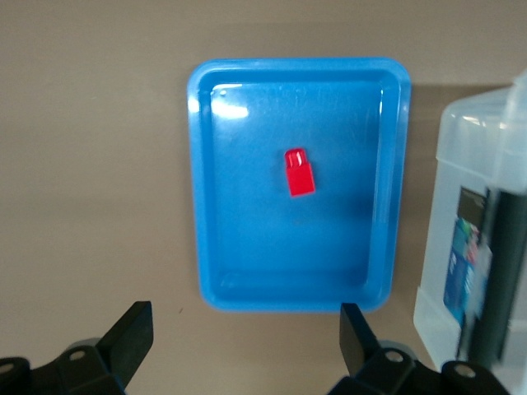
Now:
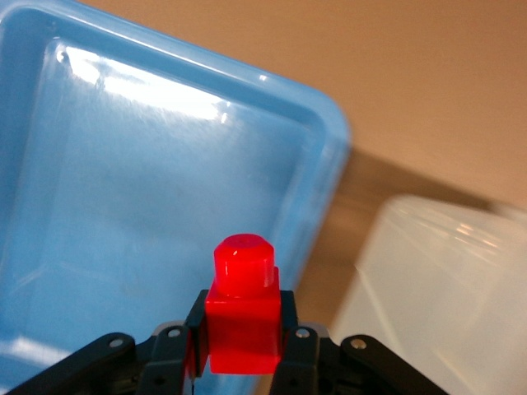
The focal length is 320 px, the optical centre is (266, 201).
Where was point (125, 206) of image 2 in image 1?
[281, 170]
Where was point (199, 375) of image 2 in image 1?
on the gripper
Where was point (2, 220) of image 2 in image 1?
[212, 204]
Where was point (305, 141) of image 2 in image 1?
[380, 91]
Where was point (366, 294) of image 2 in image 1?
[447, 175]
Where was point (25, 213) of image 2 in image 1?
[222, 195]
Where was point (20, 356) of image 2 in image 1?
[241, 286]
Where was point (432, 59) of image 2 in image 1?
[445, 10]
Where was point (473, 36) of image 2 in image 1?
out of view
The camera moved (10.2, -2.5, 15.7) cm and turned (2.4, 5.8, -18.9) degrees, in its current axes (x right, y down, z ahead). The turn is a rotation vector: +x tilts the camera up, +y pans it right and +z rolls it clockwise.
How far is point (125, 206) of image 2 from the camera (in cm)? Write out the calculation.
In image 1: (281, 170)
Lens distortion: small
With the camera's turn undone = (281, 170) rotated by (-2.4, -5.8, 18.9) degrees = (256, 184)
Parallax in x = 256 - 125 = 131 px
Pixels from centre = 256 - 266 = -10 px
Depth = (focal length * move right - pixels from centre * move ahead) / parallax = (320 * 10.2 - (-10) * 15.7) / 131 = (3264 - (-157)) / 131 = 3421 / 131 = 26.1 cm
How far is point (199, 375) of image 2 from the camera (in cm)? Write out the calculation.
In image 1: it moves with the camera, so can't triangulate
Depth by eye: about 12.9 cm
